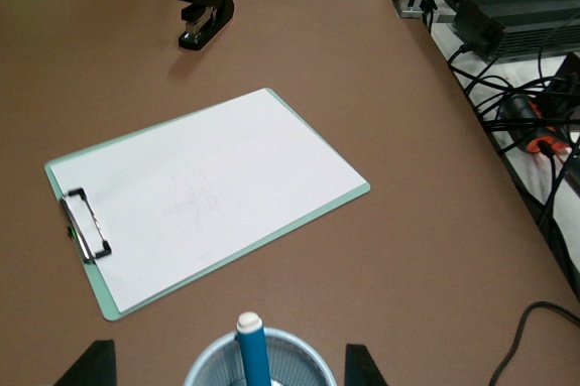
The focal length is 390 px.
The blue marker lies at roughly 0.220 meters from the camera.
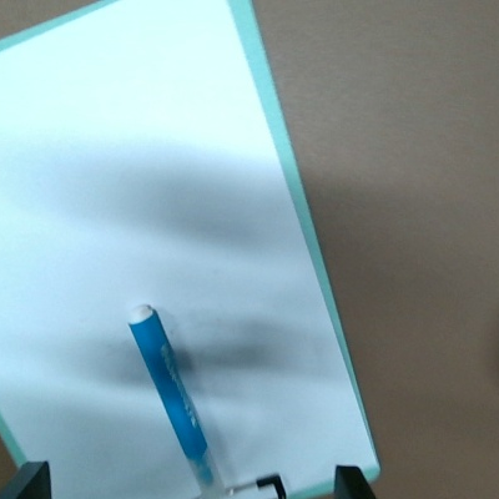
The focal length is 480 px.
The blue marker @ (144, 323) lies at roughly 0.268 meters from the camera.
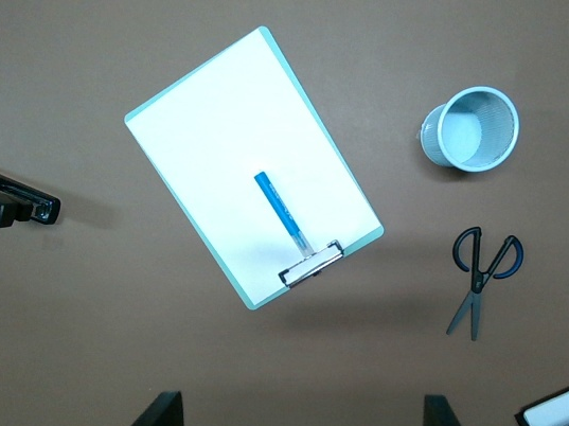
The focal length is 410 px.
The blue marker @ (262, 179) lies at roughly 0.537 meters from the camera.
